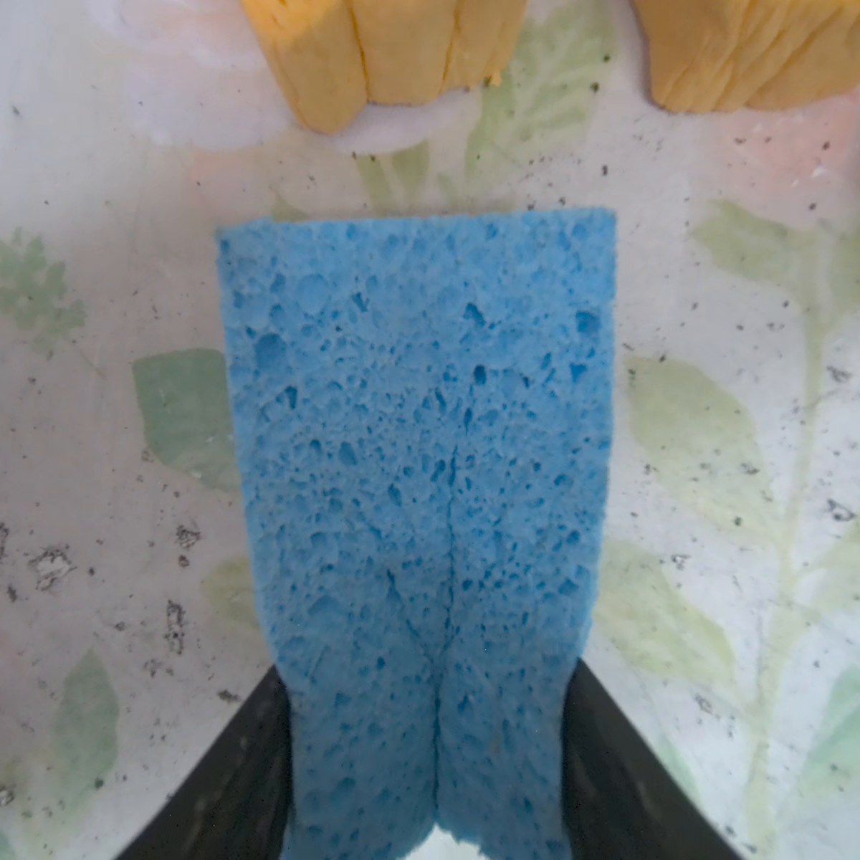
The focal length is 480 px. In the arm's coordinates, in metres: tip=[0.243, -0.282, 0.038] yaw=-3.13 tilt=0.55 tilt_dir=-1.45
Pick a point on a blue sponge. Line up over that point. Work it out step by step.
Blue sponge: pixel (421, 342)
Spot straight below the gripper: (426, 694)
Error right in the image ≈ 0.001 m
Error up in the image ≈ 0.060 m
Image right, in the arm's axes = (cos(yaw), sin(yaw)) = (cos(-3.13), sin(-3.13)) = (-1.000, -0.012)
Image up, in the arm's axes = (-sin(yaw), cos(yaw)) = (0.012, -1.000)
Move = error right × image right + error up × image up = 0.001 × (-1.000, -0.012) + 0.060 × (0.012, -1.000) = (0.000, -0.060) m
Target = tip + move = (0.243, -0.282) + (0.000, -0.060) = (0.243, -0.342) m
Distance to move = √(0.000² + (-0.060)²) = 0.060 m
Already lined up (within 0.02 m)? 0.060 ≥ 0.02, so no
